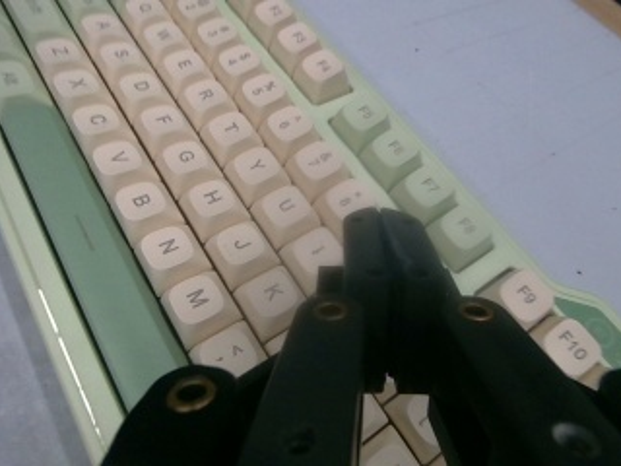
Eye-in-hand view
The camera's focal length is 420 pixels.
**Question:** Could you estimate how far the keyboard at <206, 175> is from the camera? Roughly is fine. Reply in plain English.
**Answer:** The z-distance from the camera to the keyboard at <206, 175> is 0.14 metres.

**Question:** Straight-line distance, the spot at pixel <429, 276> to the spot at pixel <241, 199>? Roughly is fine. Reply in plain English.
**Answer:** Straight-line distance, the spot at pixel <429, 276> to the spot at pixel <241, 199>: 0.08 metres.

**Question:** In this image, which is closer: the spot at pixel <216, 167> or the spot at pixel <429, 276>? Reply in plain English.
**Answer:** Weighing the spot at pixel <216, 167> against the spot at pixel <429, 276> for camera distance, the nearer is the spot at pixel <429, 276>.

**Question:** between the spot at pixel <49, 49> and the spot at pixel <408, 435> which is further from camera
Reply in plain English.
**Answer:** Comparing the spot at pixel <49, 49> with the spot at pixel <408, 435>, the object at greater depth is the spot at pixel <49, 49>.

**Question:** Along the viewing direction, how far away is the spot at pixel <226, 282>? Roughly is fine. Reply in plain English.
**Answer:** The spot at pixel <226, 282> lies at roughly 0.13 metres from the camera.

